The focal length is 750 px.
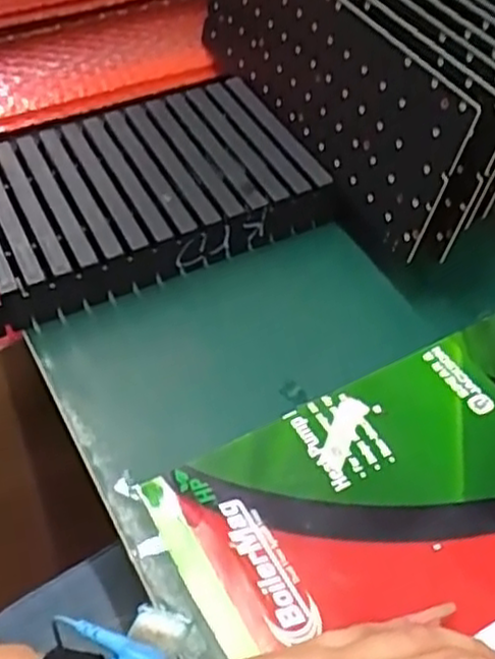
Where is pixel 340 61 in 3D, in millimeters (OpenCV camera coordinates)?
(57, -163, 459)

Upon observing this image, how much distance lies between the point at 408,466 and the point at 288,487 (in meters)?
0.061

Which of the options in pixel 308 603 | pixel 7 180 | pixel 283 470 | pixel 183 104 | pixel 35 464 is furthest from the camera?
pixel 35 464

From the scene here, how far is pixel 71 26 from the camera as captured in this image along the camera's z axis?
601 millimetres

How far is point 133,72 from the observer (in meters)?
0.584

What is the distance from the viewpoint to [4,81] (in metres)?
0.556

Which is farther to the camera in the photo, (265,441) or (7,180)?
(7,180)

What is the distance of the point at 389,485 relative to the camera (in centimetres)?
36.1

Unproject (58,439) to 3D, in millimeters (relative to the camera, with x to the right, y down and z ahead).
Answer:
(-178, 104, 704)

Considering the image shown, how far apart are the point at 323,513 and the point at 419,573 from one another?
0.170 feet

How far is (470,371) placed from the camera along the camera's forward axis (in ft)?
1.331

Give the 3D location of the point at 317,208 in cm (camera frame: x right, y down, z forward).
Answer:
(4.4, -7.6, 47.3)

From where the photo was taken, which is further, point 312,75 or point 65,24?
point 65,24

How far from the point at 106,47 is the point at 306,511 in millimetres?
416

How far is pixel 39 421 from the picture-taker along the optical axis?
681mm

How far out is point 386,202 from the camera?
0.436 meters

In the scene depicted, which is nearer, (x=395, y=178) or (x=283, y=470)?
(x=283, y=470)

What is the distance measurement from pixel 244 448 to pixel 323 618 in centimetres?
9.5

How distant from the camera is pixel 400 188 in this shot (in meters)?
0.423

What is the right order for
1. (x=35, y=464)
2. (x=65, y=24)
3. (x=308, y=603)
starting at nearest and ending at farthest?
(x=308, y=603) < (x=65, y=24) < (x=35, y=464)

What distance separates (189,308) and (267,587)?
0.593 feet

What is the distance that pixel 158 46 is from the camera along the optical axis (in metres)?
0.598

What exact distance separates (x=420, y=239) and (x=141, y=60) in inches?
11.73
